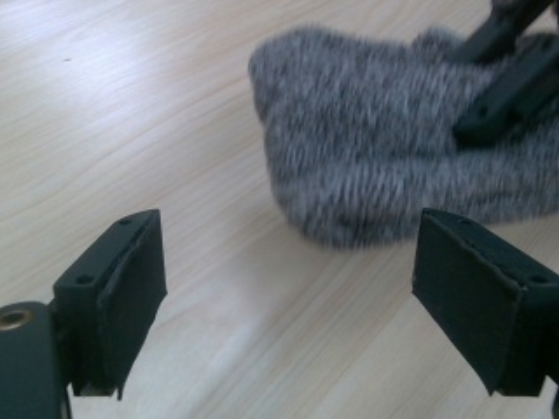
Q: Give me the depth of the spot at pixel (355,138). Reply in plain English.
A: Depth: 15.3 centimetres.
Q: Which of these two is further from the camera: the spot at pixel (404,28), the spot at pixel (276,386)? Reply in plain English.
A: The spot at pixel (404,28), I'd say.
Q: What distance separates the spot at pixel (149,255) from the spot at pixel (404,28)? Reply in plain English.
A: Looks like 33.6 centimetres.
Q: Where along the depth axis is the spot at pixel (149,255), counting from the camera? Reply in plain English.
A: The camera is 8.7 centimetres from the spot at pixel (149,255).
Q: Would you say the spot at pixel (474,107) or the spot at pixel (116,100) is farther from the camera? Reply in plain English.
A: Probably the spot at pixel (116,100).
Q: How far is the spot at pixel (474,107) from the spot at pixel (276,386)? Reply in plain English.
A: Roughly 13.8 centimetres in a straight line.
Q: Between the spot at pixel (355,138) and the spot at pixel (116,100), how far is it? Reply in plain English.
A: Around 17.7 centimetres.
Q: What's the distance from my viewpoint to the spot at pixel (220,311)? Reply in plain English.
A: I'd estimate 18.0 centimetres.
